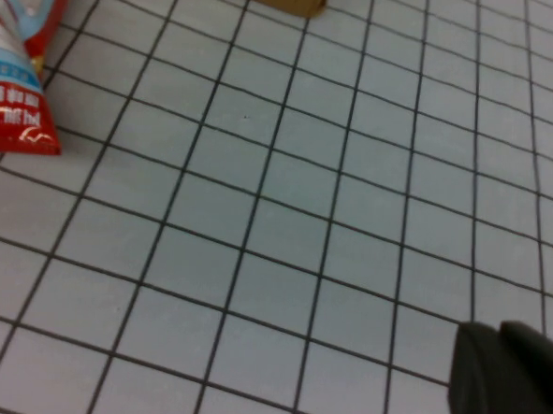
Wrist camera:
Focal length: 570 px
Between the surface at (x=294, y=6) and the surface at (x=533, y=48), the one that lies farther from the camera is the surface at (x=533, y=48).
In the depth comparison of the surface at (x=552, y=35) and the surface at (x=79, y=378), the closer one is the surface at (x=79, y=378).
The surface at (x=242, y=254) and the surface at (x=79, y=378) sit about 4.2 inches from each other.
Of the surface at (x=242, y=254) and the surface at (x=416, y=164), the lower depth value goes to the surface at (x=242, y=254).
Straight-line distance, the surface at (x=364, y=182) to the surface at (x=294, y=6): 6.0 inches.
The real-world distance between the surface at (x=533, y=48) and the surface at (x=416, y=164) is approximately 7.7 inches.
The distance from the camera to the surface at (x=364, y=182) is 14.8 inches.
